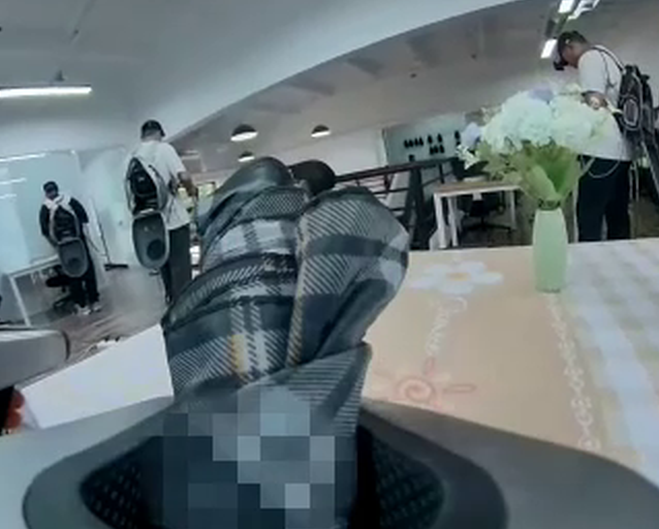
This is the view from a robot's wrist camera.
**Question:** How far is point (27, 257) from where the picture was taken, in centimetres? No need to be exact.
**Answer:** Looks like 321 cm.

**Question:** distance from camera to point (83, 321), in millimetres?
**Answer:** It's 2817 mm away.

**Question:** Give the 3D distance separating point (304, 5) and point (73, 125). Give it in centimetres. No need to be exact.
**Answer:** My estimate is 402 cm.

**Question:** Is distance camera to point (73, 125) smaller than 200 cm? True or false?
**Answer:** false

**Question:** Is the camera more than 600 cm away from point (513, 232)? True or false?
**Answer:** false

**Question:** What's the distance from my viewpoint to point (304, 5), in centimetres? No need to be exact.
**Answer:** Depth: 271 cm.

